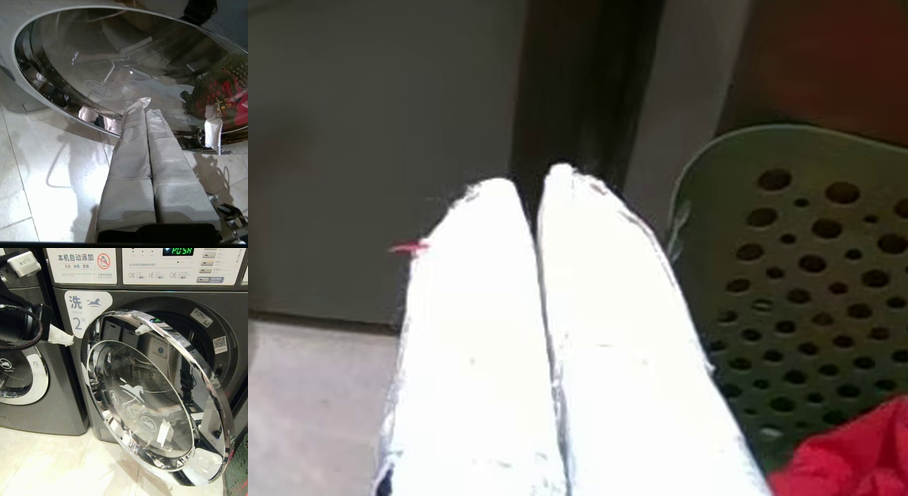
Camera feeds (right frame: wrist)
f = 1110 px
In this photo, does the spot at pixel <562, 146> lie less than 50 cm from the point the shot was taken from? Reply YES or NO.

NO

Let me know how far beyond the spot at pixel <539, 11> the spot at pixel <341, 297> sits along the viewing direction. [centimetres] Tell me briefly.

Approximately 21.8 cm.

Estimate the distance that separates the spot at pixel <358, 452> and the spot at pixel <896, 246>. [centimetres] Tell me briefly.

roughly 42.3 cm

what is distance of the spot at pixel <358, 452> to the camera
[centimetres] Tell me briefly.

Close to 85.0 cm.

The spot at pixel <515, 109>: more than 100 cm from the lens or not? Reply YES or NO.

NO

Camera-to-spot at pixel <896, 246> range (centimetres)? Tell me briefly.

71.3 cm or so.

How far is it from the spot at pixel <562, 146> over to the spot at pixel <812, 9> (centimetres)? Tell me briefly.

21.7 cm

Depth of the spot at pixel <812, 9> from the viewer (centimetres)? Tell me briefly.

Somewhere near 60.8 cm.

